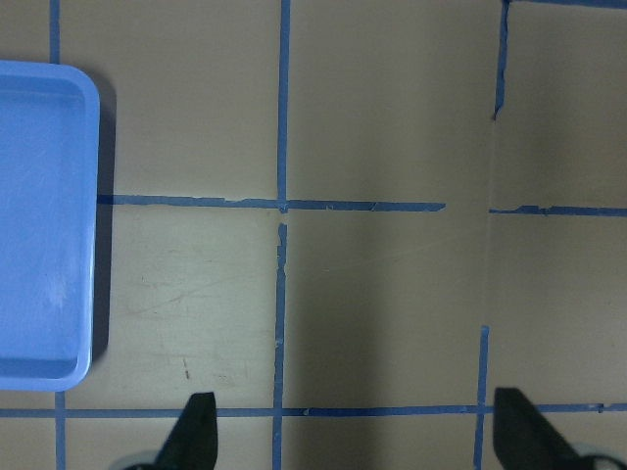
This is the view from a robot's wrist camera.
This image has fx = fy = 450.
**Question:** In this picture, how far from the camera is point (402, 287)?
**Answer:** 52.1 cm.

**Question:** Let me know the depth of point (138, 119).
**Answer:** 48.3 cm.

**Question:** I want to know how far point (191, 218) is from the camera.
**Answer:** 49.6 cm.

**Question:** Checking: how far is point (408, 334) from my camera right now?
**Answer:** 52.6 cm.

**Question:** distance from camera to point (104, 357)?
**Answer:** 50.0 cm.

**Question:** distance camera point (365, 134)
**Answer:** 50.4 cm.

